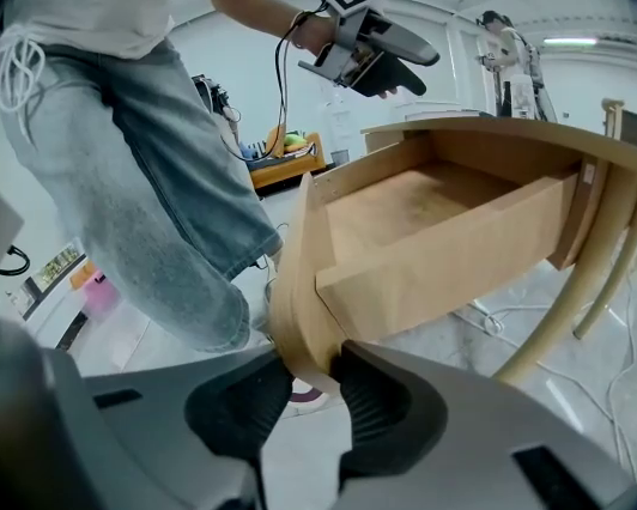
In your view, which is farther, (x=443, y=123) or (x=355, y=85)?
(x=355, y=85)

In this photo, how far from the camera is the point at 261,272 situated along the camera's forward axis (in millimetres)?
823

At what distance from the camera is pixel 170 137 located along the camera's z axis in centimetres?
22.0

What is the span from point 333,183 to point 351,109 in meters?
2.548

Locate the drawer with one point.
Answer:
(442, 222)

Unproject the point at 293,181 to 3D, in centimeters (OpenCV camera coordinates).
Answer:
(-30.1, -90.2, 211.1)

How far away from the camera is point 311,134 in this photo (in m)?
1.848

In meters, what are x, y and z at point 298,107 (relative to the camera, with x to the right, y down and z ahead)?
(-0.271, -2.015, 2.048)

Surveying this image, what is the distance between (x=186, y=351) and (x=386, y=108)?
3.368 m

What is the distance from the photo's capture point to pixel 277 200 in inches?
69.74

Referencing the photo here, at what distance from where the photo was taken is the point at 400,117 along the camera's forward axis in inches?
84.77

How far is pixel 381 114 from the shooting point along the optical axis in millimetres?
2192

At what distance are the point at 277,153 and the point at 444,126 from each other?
2.059 metres

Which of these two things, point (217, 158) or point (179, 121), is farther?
point (217, 158)

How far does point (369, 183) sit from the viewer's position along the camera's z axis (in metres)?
0.392

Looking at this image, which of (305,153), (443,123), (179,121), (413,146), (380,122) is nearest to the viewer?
(443,123)

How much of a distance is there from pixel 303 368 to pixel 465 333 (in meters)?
0.502

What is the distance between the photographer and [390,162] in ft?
1.212
